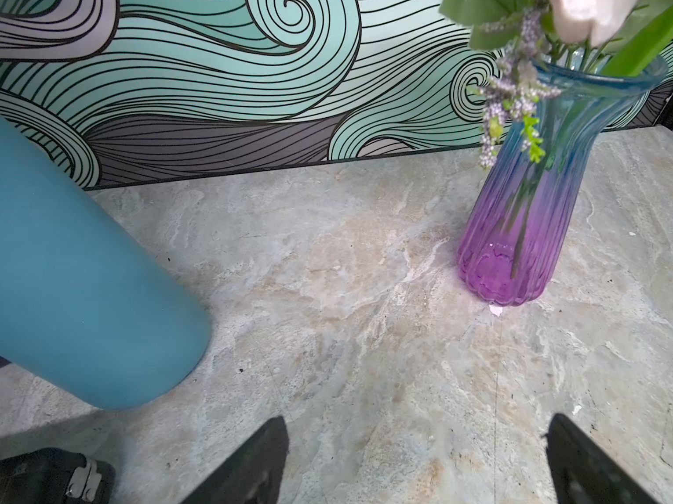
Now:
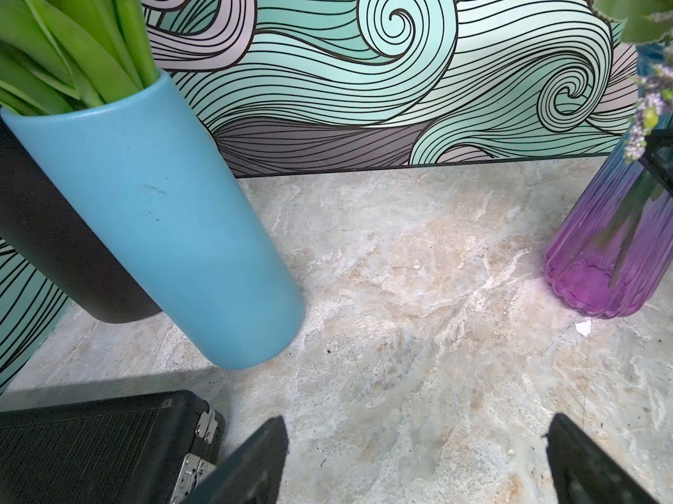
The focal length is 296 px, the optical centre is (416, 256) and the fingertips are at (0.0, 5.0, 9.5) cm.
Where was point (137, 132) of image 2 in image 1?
out of view
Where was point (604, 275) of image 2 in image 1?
[510, 262]
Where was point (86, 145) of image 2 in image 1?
out of view
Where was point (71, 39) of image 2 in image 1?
out of view
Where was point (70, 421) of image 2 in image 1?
out of view
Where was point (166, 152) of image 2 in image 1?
out of view
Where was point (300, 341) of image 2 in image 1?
[207, 364]
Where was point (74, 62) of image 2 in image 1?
out of view
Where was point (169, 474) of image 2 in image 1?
out of view
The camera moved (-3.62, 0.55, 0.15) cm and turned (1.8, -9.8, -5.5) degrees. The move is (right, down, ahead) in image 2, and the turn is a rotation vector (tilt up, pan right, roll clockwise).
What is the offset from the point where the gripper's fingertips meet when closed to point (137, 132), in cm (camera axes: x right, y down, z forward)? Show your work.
In image 1: out of view, so can't triangulate
Estimated depth ≈ 14.5 cm
Right of the camera ≈ -13.7 cm
Down from the camera ≈ -5.8 cm
From the fingertips = (right, down, depth) − fingertips = (-13.7, -5.8, 14.5) − (0.0, 5.0, 9.5) = (-13.7, -10.8, 5.0) cm
Between the fingers? no
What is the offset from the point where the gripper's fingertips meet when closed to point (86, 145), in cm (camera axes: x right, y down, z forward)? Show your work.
In image 1: out of view, so can't triangulate
Estimated depth ≈ 13.6 cm
Right of the camera ≈ -15.2 cm
Down from the camera ≈ -4.8 cm
From the fingertips = (right, down, depth) − fingertips = (-15.2, -4.8, 13.6) − (0.0, 5.0, 9.5) = (-15.2, -9.8, 4.1) cm
Between the fingers? no
